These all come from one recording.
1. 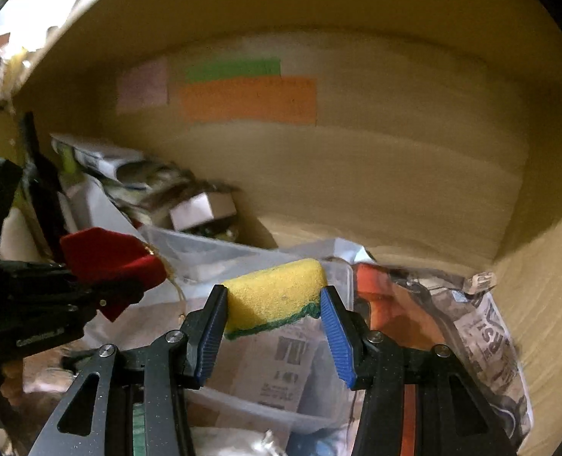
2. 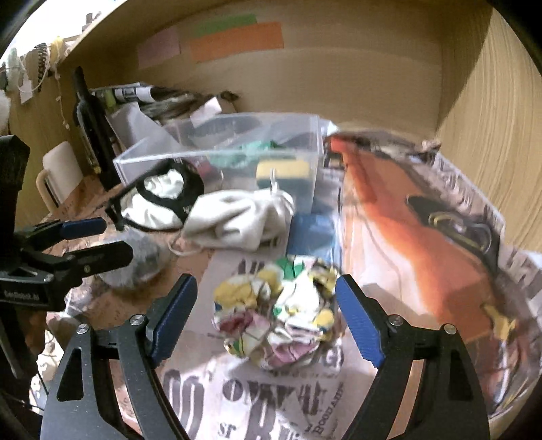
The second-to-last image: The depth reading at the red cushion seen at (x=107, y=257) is fifteen centimetres.
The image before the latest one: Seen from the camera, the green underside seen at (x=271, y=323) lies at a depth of eleven centimetres.
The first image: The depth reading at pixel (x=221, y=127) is thirty-one centimetres.
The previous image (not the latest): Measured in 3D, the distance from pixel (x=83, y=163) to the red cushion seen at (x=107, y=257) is twenty-three centimetres.
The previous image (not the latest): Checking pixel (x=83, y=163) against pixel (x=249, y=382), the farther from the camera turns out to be pixel (x=83, y=163).
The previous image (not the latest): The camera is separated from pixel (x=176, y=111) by thirty-one centimetres.
